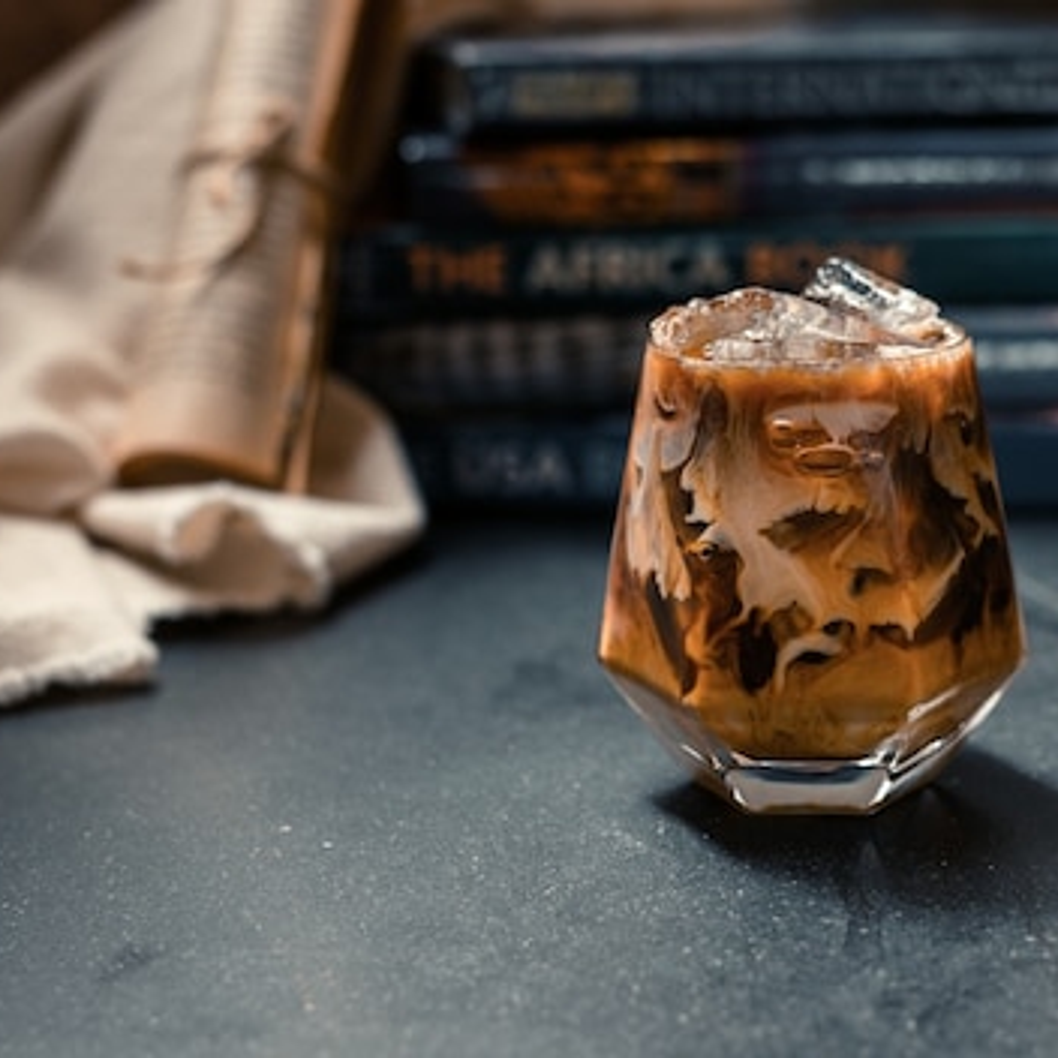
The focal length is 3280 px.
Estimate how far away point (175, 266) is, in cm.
81.1
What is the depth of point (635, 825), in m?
0.633
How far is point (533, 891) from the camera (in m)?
0.607
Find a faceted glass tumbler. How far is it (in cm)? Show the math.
Pixel: (810, 545)
Edges: (816, 810), (822, 269)
Span in the image = sqrt((822 - 816)^2 + (810 - 269)^2) = 541 px
Actual span: about 10.0 cm
Distance = focal length * actual span / span in the image = 3280 * 10.0 / 541 = 60.6 cm
